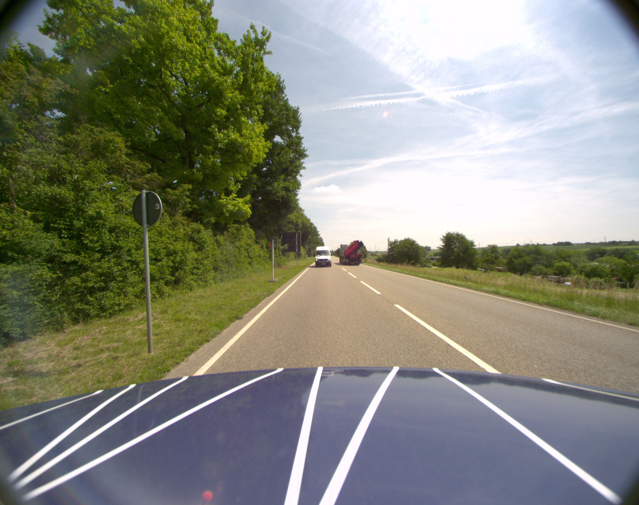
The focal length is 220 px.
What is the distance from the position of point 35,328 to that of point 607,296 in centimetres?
1475

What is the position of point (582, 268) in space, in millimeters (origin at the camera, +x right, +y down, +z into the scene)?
(82259, 4276, 70602)

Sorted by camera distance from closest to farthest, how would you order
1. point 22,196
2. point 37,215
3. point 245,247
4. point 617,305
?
point 22,196 → point 37,215 → point 617,305 → point 245,247

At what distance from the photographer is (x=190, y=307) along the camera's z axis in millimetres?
6874

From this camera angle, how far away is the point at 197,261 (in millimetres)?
9429

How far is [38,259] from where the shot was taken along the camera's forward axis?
4.13 m

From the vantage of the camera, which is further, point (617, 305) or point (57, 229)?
point (617, 305)

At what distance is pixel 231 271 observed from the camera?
1287 cm

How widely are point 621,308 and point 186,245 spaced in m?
15.5

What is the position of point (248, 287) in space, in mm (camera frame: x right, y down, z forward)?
(-3462, 1579, 10759)

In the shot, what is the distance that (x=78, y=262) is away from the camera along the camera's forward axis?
15.5ft

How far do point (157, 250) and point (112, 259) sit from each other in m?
1.44

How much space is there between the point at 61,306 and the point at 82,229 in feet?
5.44

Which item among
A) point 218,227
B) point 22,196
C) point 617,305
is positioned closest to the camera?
point 22,196

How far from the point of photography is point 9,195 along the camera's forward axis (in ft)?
12.9

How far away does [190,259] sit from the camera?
8.32 meters

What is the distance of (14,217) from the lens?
13.0 ft

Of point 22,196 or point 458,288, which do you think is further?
point 458,288

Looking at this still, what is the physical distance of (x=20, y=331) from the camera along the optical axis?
153 inches

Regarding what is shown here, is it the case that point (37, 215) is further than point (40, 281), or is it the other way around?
point (37, 215)

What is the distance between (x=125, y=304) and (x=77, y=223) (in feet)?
7.07

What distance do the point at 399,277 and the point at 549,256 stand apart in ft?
305

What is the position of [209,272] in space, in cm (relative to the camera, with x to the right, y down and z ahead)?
(-526, 83, 1058)
